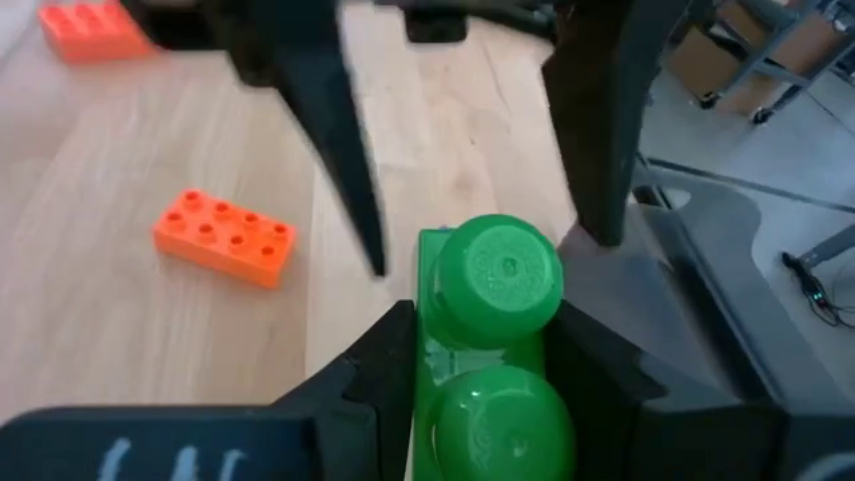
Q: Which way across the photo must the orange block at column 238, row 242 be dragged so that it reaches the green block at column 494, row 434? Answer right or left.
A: Right
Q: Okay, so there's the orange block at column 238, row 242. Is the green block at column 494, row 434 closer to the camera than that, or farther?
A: Closer
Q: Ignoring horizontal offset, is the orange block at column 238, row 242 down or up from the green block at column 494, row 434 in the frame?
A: Up
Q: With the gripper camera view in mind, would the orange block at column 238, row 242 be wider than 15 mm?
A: Yes
